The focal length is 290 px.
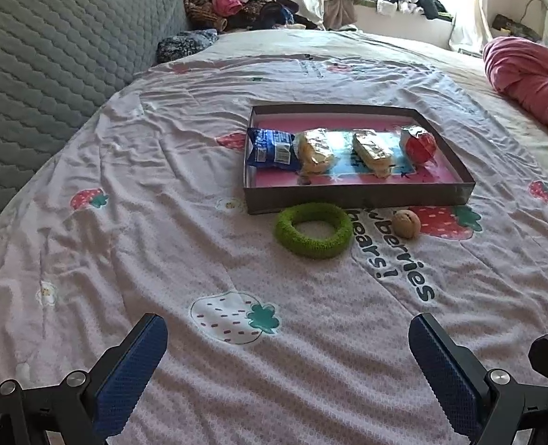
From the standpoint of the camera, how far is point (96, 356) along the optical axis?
0.201m

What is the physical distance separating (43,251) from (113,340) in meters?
0.184

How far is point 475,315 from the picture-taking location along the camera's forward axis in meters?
0.211

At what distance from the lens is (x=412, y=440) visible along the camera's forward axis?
0.141m

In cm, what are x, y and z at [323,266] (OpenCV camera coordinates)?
(4.7, 4.2, 27.3)

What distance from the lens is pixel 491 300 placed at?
21.8cm

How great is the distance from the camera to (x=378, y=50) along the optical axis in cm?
101.7

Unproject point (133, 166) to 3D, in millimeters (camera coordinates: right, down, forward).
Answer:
(-222, -89, 413)

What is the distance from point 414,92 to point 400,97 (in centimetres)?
8.7

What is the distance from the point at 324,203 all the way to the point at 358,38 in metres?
1.309

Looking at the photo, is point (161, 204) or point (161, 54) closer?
point (161, 204)

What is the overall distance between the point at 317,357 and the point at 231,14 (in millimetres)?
1784

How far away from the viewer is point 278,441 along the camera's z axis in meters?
0.157

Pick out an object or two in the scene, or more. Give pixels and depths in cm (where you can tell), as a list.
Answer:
- pink strawberry-print sheet (183,267): 27.7 cm
- small tan walnut-like ball (407,223): 28.7 cm
- pink floor (361,180)
- blue snack packet (272,148): 37.2 cm
- grey quilted headboard (14,66)
- green fuzzy ring (314,230)

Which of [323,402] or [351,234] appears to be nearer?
[323,402]

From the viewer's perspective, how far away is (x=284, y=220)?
0.961ft

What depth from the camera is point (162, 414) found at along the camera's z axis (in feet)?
0.559

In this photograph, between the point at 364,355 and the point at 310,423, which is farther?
the point at 364,355
